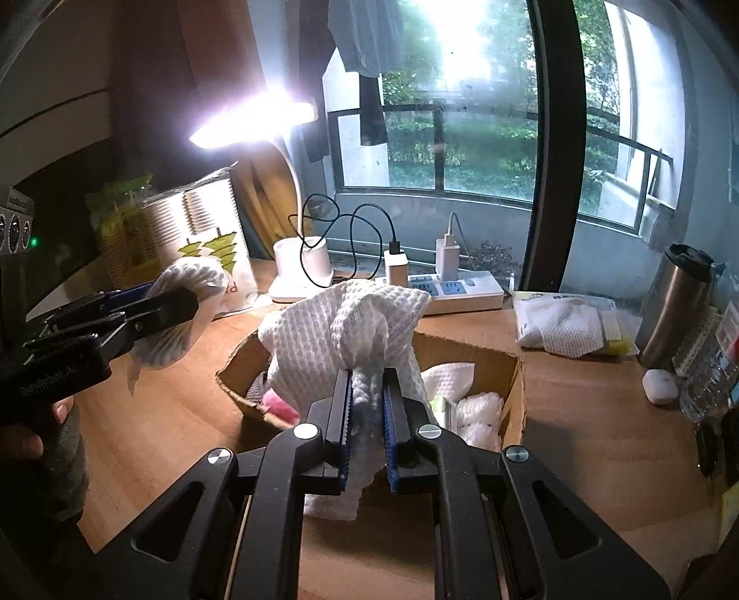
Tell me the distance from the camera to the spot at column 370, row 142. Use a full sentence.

The camera's distance to the spot at column 370, row 142 comes out to 0.483 metres.

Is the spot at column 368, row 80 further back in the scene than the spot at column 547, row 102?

yes

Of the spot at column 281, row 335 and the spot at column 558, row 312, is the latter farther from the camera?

yes

